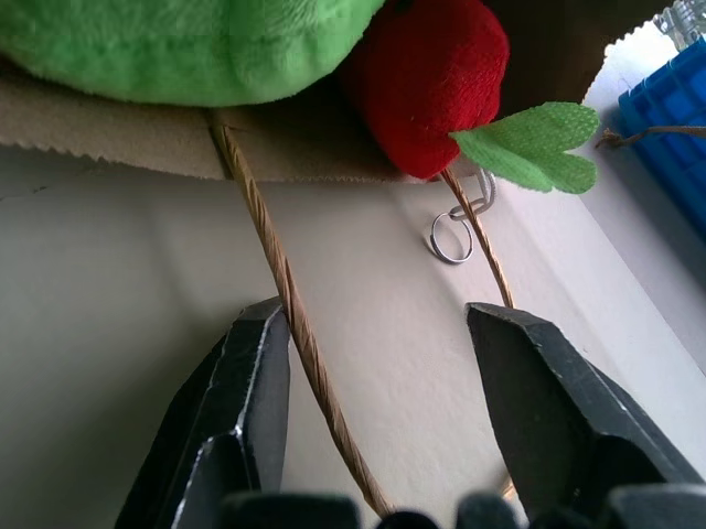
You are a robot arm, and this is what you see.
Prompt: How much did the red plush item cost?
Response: The photo gives no way to tell what it cost.

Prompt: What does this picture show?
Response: Two black gripper fingers are near a twisted brown cord handle on a brown paper or cardboard container holding green and red plush items, with a blue basket off to the right.

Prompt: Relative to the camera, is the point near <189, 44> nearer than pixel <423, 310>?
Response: Yes

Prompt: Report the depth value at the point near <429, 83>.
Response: 11.9 cm

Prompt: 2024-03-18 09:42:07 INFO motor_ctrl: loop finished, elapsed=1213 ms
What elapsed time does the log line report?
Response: 1213 ms

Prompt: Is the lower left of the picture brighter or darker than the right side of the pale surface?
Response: The lower left is darker, with the pale surface there in shadow.

